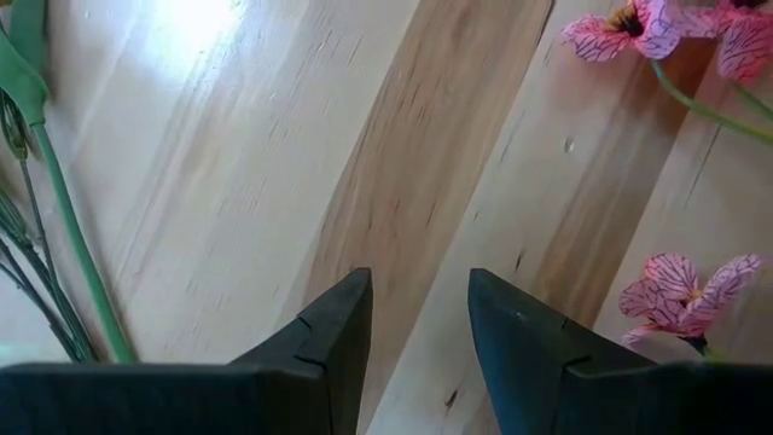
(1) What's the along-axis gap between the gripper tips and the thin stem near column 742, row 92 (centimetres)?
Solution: 1.0 centimetres.
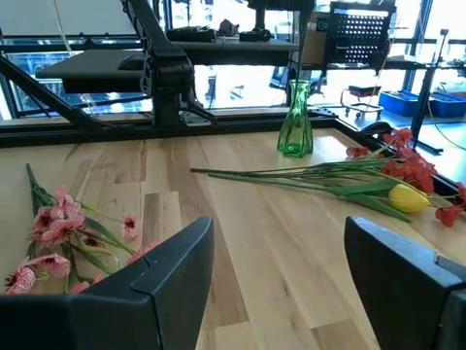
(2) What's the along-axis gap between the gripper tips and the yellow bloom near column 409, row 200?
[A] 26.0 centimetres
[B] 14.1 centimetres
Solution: A
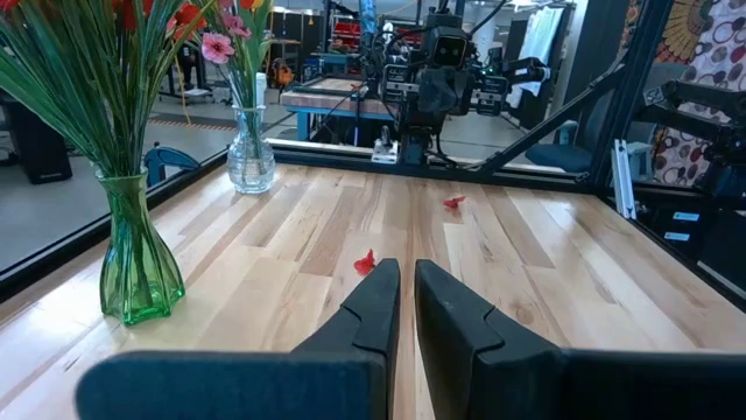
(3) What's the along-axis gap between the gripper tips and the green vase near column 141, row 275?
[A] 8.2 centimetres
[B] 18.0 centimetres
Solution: B
